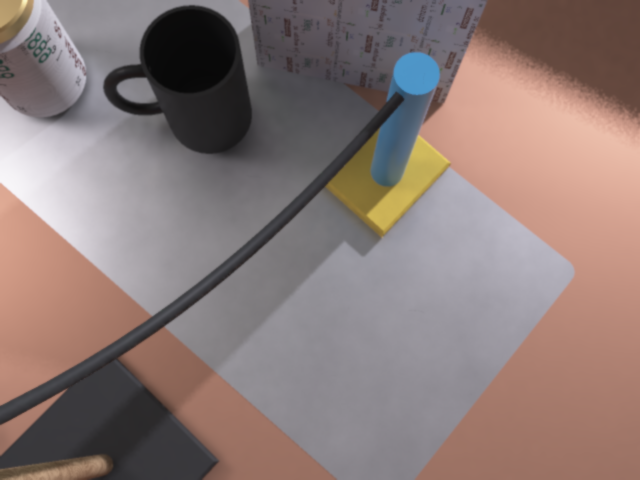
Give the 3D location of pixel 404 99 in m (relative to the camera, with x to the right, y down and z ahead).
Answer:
(0.050, -0.083, 0.462)

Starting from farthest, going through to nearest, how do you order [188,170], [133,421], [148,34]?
[188,170] > [133,421] > [148,34]

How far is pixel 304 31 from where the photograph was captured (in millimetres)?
589

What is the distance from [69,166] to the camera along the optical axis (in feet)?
2.109

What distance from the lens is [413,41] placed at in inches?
22.39

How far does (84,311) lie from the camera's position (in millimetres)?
616

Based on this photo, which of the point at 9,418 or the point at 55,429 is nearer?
the point at 9,418

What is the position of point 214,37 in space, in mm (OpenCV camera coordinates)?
(-79, -151, 586)

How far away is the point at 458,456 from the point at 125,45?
0.433m

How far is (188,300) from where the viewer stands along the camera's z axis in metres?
0.408

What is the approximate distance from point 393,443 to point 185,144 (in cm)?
28.9

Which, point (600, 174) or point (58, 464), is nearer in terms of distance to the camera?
point (58, 464)

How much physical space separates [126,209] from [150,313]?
0.088m

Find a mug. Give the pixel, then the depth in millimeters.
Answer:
(187, 66), 630 millimeters

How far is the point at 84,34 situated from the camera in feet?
2.197

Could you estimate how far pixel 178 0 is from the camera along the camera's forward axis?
67.8 centimetres

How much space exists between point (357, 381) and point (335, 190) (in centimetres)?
15.1

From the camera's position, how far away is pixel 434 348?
24.11 inches
